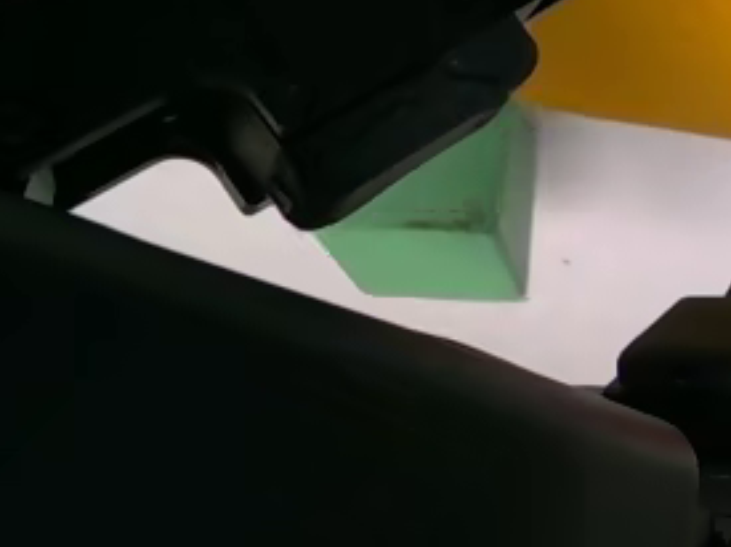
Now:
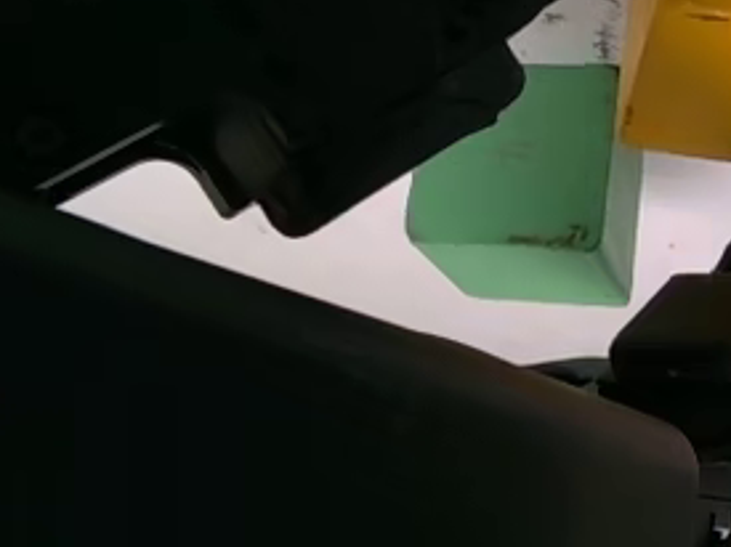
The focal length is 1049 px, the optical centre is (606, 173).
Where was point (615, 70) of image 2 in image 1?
hidden
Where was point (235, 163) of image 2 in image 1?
on the gripper
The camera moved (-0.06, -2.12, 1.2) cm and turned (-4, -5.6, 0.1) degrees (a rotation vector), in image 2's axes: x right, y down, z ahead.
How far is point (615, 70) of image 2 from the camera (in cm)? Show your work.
In image 1: hidden, so can't triangulate
Estimated depth ≈ 25.5 cm
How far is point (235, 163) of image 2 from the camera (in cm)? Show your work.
In image 1: it moves with the camera, so can't triangulate
Estimated depth ≈ 8.8 cm
